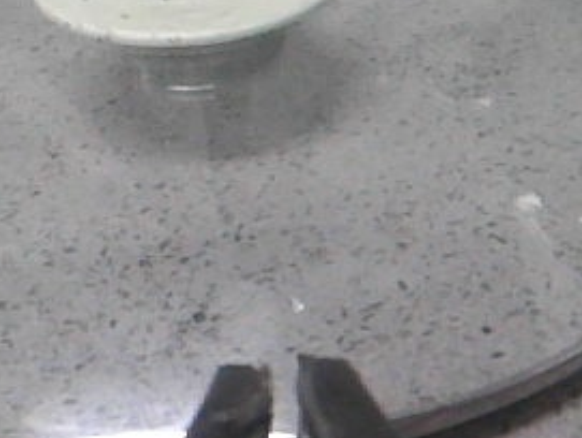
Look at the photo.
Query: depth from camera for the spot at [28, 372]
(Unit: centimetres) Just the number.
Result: 18.7
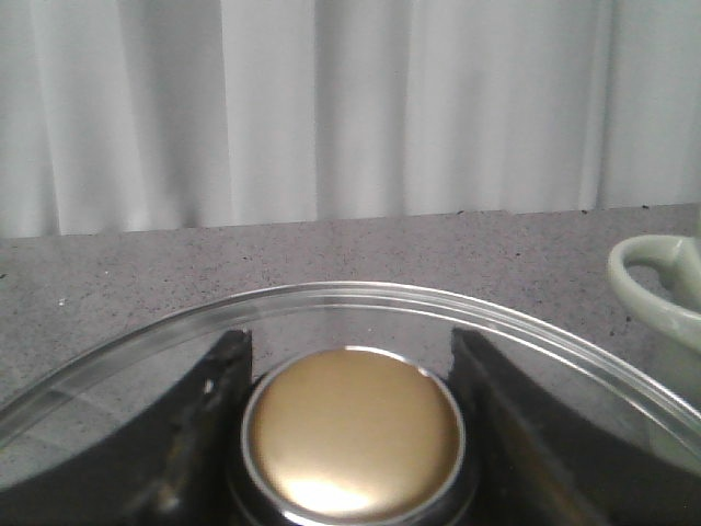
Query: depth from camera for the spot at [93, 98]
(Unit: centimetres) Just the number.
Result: 53.9
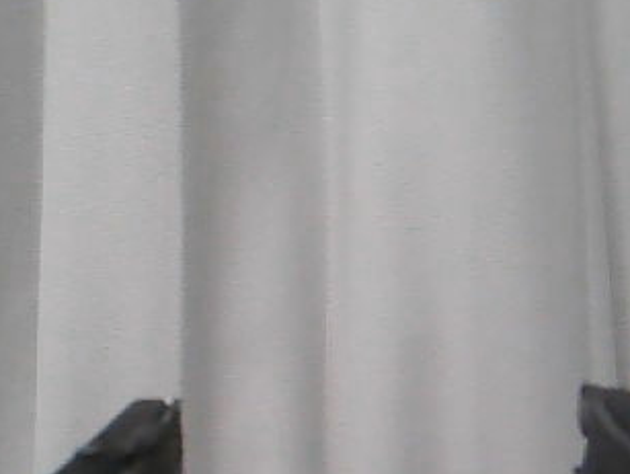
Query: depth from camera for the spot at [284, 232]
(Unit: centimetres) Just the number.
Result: 66.9
